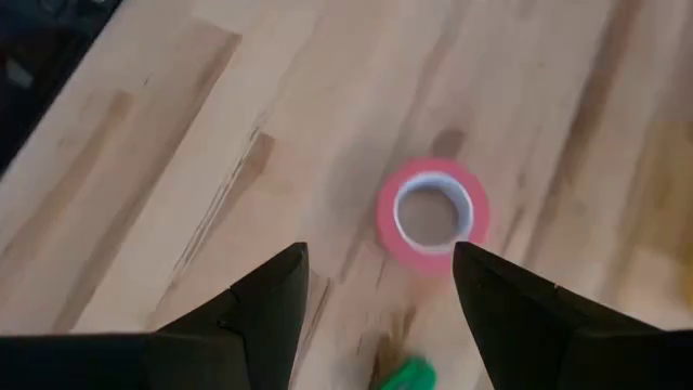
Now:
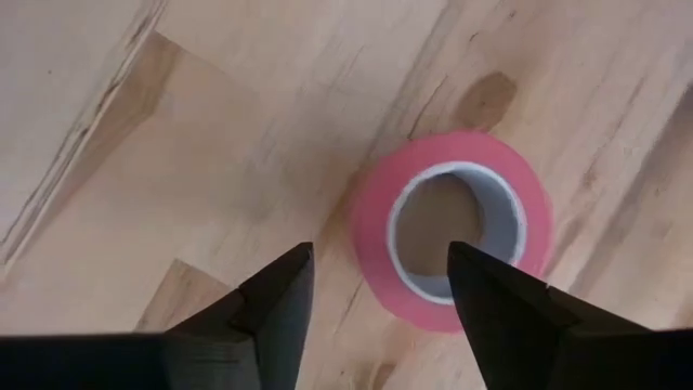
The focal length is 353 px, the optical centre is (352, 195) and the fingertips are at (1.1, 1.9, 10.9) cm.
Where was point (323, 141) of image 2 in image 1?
[355, 175]
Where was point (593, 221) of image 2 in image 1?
[531, 207]
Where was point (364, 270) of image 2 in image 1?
[385, 243]
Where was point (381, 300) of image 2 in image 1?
[400, 265]
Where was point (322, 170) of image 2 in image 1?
[356, 193]
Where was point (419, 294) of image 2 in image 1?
[424, 253]
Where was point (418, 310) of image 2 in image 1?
[425, 265]
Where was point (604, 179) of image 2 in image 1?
[532, 180]
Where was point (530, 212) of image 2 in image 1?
[474, 200]
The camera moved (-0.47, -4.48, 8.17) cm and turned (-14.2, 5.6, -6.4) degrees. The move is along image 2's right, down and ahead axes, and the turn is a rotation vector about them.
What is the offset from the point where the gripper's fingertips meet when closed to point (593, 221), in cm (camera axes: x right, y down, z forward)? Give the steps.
Match in image 1: (531, 207)
Lens distortion: small
Without the rotation = (531, 207) rotated by (14.2, -5.6, 6.4) degrees = (494, 138)
Parallax in x = 494 - 593 = -99 px
Pixels from centre = 494 - 352 = 142 px
Depth = (focal length * move right - pixels from centre * move ahead) / parallax = (353 * (-0.47) - 142 * 8.17) / (-99) = (-165.91 - 1160.14) / (-99) = -1326.05 / (-99) = 13.4 cm
Right of the camera ~ 9.3 cm
Down from the camera ~ 1.0 cm
From the fingertips = (right, down, depth) - fingertips = (9.3, 1.0, 13.4) - (1.1, 1.9, 10.9) = (8.2, -0.9, 2.5) cm
Would closing now pinch that exact spot? no
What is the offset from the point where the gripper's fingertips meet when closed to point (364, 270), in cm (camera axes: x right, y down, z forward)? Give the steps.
Match in image 1: (385, 243)
Lens distortion: small
Without the rotation = (385, 243) rotated by (14.2, -5.6, 6.4) degrees = (350, 157)
Parallax in y = 157 - 270 = -113 px
Pixels from centre = 157 - 195 = -38 px
Depth = (focal length * move down - pixels from centre * move ahead) / parallax = (353 * (-4.48) - (-38) * 8.17) / (-113) = (-1581.44 - (-310.46)) / (-113) = -1270.98 / (-113) = 11.2 cm
Right of the camera = (x - centre x) * depth / focal length = (364 - 352) * 11.2 / 353 = 0.4 cm
Down from the camera = (y - centre y) * depth / focal length = (270 - 195) * 11.2 / 353 = 2.4 cm
From the fingertips = (right, down, depth) - fingertips = (0.4, 2.4, 11.2) - (1.1, 1.9, 10.9) = (-0.7, 0.5, 0.3) cm
Would closing now pinch that exact spot? yes
